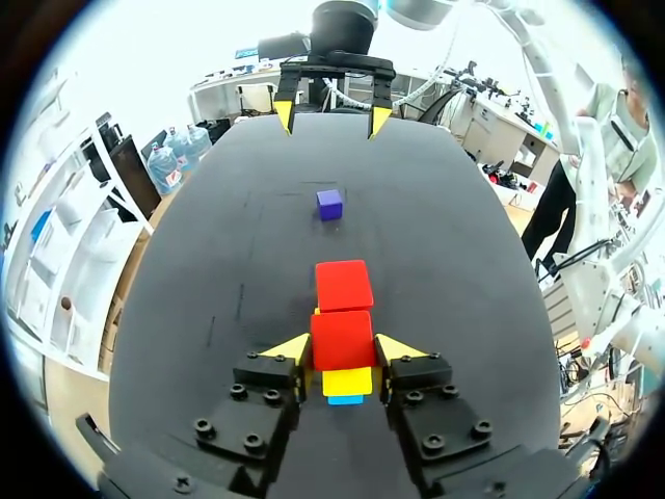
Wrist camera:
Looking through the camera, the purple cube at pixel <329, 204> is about 29 cm away.
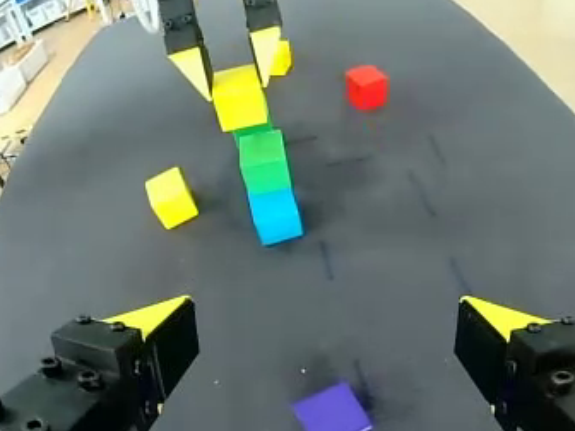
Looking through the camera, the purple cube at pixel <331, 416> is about 16 cm away.
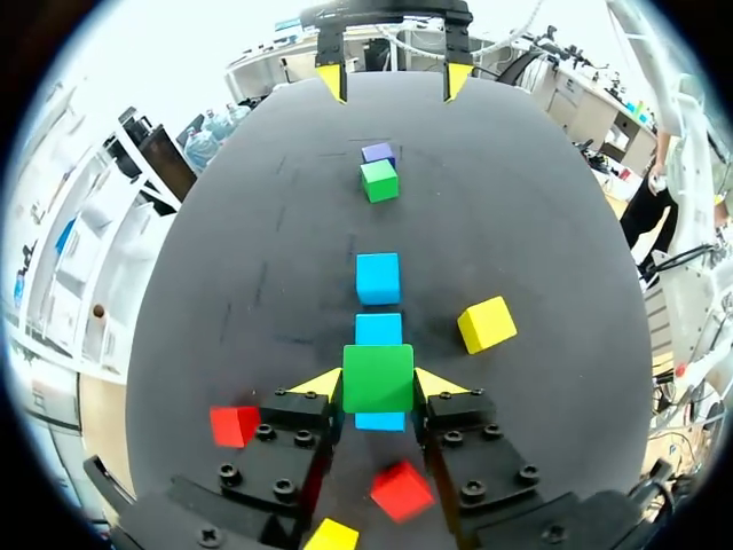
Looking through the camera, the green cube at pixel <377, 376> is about 10 cm away.
